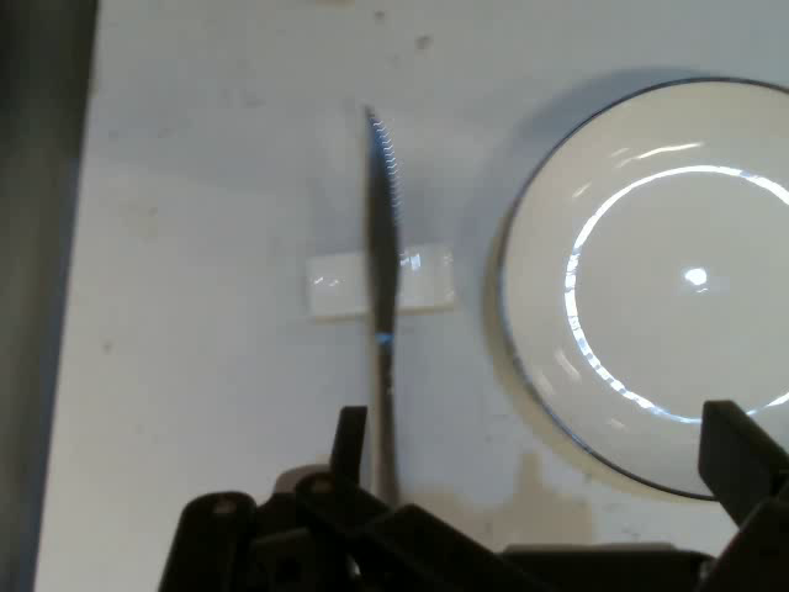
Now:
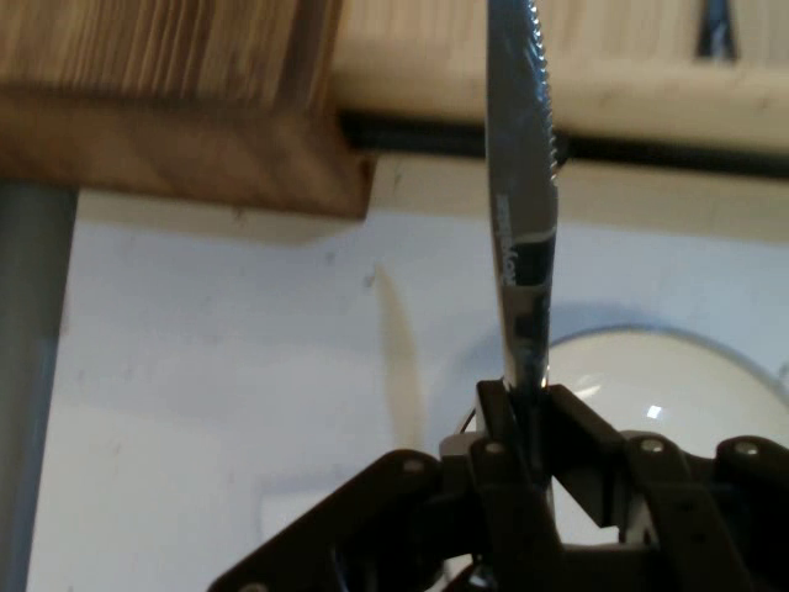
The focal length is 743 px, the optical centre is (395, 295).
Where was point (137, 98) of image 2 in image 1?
out of view
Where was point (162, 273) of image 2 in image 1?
[198, 29]
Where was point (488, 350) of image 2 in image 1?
[553, 117]
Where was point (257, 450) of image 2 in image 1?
[297, 218]
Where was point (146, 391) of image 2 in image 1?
[181, 154]
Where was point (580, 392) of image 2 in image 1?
[651, 158]
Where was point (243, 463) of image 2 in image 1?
[283, 230]
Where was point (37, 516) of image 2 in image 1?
[68, 276]
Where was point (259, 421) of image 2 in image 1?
[300, 188]
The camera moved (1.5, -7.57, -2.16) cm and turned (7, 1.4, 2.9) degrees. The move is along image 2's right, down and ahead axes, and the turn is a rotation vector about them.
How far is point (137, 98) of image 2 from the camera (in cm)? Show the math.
Match in image 1: out of view, so can't triangulate
Depth by eye ≈ 31.1 cm
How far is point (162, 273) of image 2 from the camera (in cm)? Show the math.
Match in image 1: (198, 29)
Lens distortion: small
Corrected for the turn = (198, 29) rotated by (-7, -1.4, -2.9) degrees = (175, 136)
Parallax in y = 136 − 273 = -137 px
Pixels from centre = 136 − 295 = -159 px
Depth = (focal length × move down − pixels from centre × move ahead) ÷ parallax = (743 × (-7.57) − (-159) × (-2.16)) ÷ (-137) = (-5624.51 − 343.44) ÷ (-137) = -5967.95 ÷ (-137) = 43.6 cm
